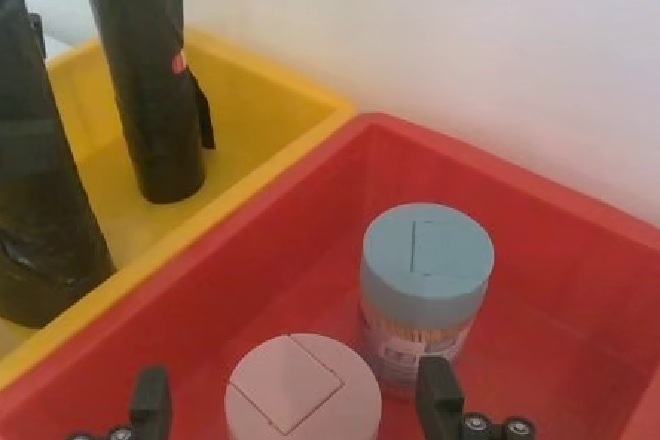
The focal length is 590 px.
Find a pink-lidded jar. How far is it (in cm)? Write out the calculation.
Location: (301, 411)
Opposite edges: (226, 415), (381, 415)
Size in pixels = 381 - 226 = 155 px
Physical size ~ 4.7 cm
Distance = focal length * physical size / size in pixels = 590 * 4.7 / 155 = 17.9 cm
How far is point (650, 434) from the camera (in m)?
0.182
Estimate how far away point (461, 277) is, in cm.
21.1
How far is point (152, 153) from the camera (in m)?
0.335
